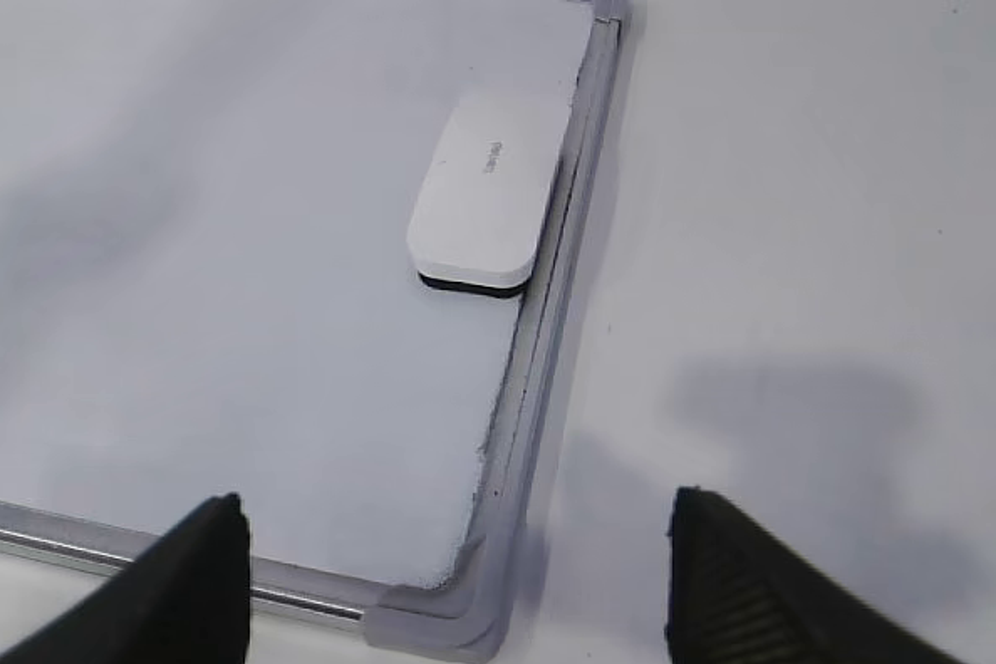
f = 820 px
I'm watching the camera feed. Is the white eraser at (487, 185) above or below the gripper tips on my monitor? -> above
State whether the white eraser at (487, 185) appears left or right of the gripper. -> right
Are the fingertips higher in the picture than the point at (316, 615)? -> yes
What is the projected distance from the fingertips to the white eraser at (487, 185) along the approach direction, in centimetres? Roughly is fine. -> 30
